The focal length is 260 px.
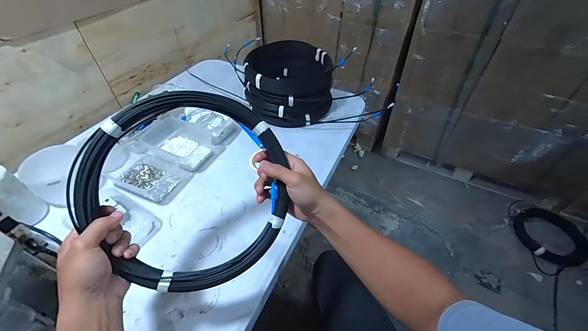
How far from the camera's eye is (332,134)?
787mm

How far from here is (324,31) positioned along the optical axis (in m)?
1.415

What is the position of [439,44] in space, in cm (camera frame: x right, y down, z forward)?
(63.2, -52.7, 112.4)

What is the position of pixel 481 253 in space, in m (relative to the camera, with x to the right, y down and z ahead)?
(0.915, 0.430, 1.258)

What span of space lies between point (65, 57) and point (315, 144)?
2.697 feet

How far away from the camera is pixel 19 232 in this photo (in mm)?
441

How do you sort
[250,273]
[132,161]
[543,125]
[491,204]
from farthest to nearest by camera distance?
1. [491,204]
2. [543,125]
3. [132,161]
4. [250,273]

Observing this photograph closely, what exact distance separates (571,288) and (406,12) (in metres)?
1.382

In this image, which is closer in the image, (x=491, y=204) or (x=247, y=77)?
(x=247, y=77)

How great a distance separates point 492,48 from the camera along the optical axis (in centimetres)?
109.3

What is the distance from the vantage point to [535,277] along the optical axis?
1.141 meters

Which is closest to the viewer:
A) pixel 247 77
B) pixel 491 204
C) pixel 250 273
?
pixel 250 273

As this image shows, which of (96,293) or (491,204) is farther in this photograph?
(491,204)

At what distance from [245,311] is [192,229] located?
22.1cm

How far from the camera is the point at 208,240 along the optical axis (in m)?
0.563

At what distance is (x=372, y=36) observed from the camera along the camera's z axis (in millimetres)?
1311

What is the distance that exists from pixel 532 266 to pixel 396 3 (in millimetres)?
1353

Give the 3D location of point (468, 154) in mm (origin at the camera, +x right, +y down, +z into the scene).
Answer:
(964, -62, 1427)

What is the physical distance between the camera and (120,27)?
90.7cm

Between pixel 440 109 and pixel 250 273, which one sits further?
pixel 440 109

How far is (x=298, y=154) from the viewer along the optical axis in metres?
0.742

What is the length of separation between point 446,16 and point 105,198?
1340 mm

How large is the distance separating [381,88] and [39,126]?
1458 mm
